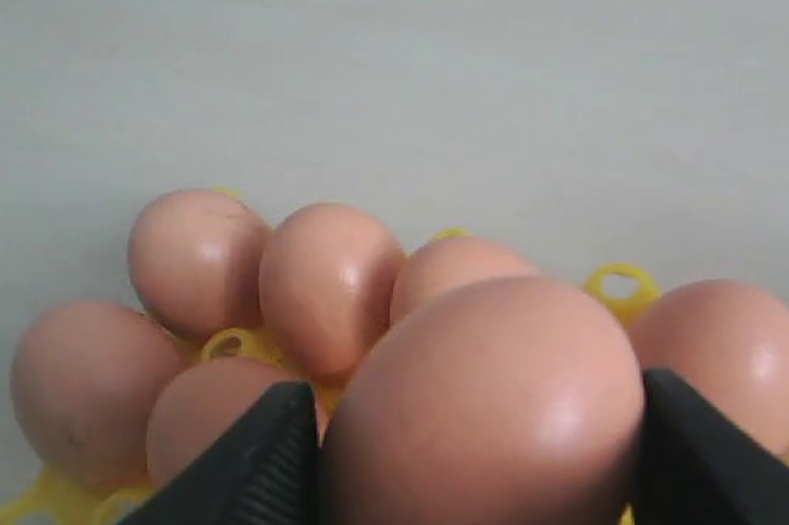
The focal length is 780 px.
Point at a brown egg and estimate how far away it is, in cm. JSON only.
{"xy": [479, 446], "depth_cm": 9.3}
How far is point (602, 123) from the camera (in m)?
0.29
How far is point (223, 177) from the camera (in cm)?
33.1
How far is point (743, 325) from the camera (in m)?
0.17
